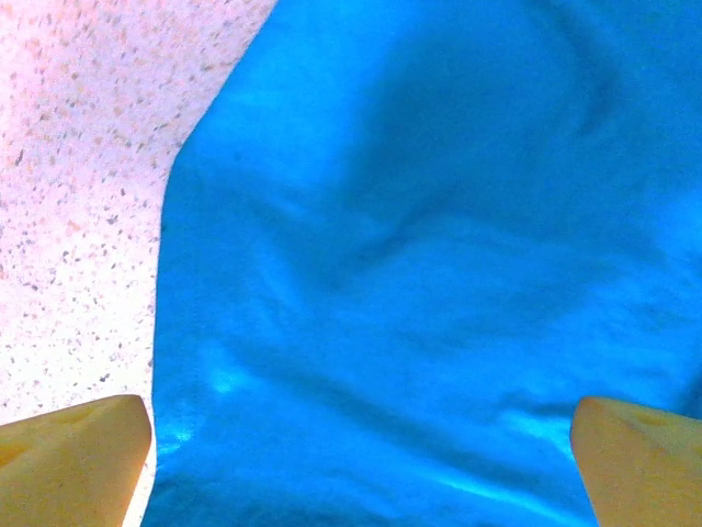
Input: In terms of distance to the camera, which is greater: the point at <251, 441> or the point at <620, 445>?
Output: The point at <251, 441> sits farther back.
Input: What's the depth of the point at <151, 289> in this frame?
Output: 8.3 in.
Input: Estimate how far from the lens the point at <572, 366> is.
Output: The depth is 7.4 in.
